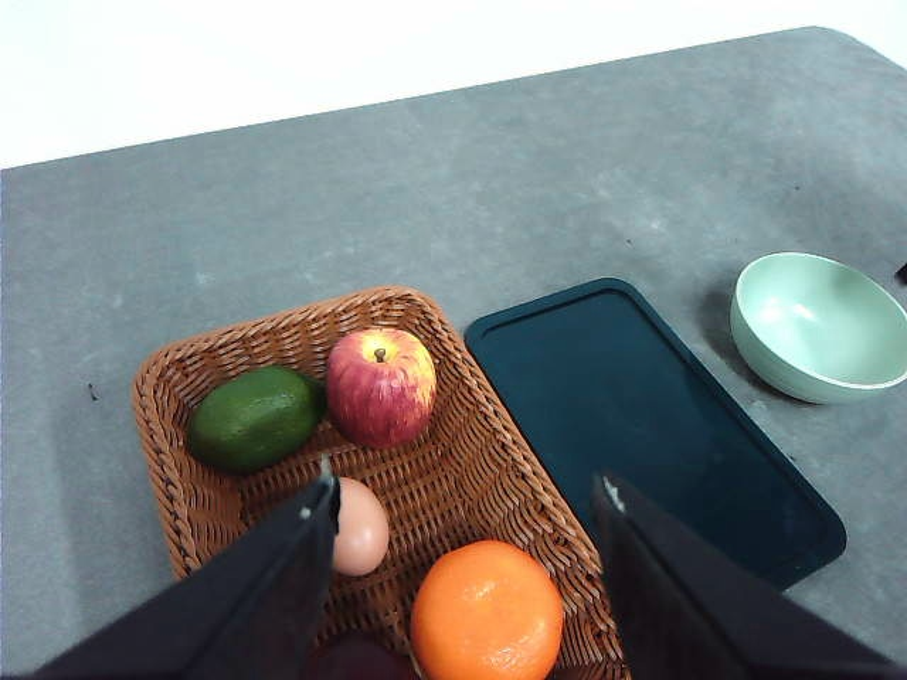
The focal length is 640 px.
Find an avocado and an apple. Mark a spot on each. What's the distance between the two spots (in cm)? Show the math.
Avocado: pixel (252, 417), depth ≈ 38.3 cm
Apple: pixel (380, 387), depth ≈ 38.5 cm
Offset across the image ≈ 7.7 cm
Depth offset = 38.5 - 38.3 = 0.2 cm
Distance = √(offset across the image² + depth offset²) = √(7.7² + 0.2²) = 7.7 cm
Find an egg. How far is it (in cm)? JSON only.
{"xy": [359, 523], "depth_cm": 36.0}
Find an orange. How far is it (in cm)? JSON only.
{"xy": [488, 609], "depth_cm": 31.6}
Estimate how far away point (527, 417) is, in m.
0.470
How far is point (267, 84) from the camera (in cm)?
66.2
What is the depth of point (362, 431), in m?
0.400
